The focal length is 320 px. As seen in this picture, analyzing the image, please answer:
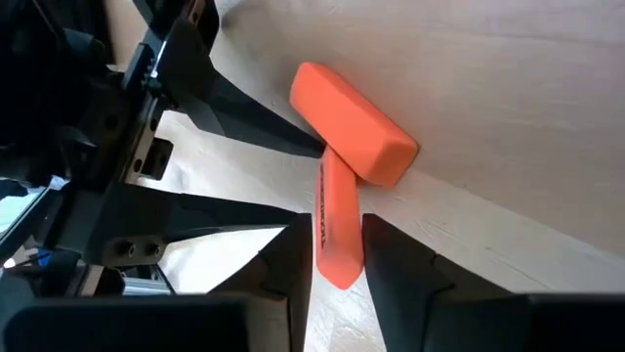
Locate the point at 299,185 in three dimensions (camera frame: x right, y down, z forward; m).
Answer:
(-0.006, 0.005, 0.171)

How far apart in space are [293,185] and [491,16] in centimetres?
11.7

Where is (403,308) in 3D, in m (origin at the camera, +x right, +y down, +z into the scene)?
(0.021, 0.030, 0.072)

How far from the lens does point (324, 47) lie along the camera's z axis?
0.133m

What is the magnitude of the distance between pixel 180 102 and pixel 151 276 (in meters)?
0.461

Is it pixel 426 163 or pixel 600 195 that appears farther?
pixel 426 163

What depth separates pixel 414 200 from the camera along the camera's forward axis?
0.390ft

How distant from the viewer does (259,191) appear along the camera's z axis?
0.670 ft

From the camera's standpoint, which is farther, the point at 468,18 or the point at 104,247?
the point at 104,247

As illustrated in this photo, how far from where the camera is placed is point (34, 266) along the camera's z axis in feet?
0.359

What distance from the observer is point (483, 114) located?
0.094 metres

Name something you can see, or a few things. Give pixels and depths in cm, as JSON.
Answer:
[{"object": "printed orange eraser", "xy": [332, 230], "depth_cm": 10.5}]

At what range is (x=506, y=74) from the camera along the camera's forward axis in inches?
3.41

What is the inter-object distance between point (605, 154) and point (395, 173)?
0.193 feet

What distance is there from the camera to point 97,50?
12.5 cm

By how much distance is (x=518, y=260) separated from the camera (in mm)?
96

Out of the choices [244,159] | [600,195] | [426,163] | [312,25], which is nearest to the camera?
[600,195]

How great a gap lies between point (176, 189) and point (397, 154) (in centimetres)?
28.3
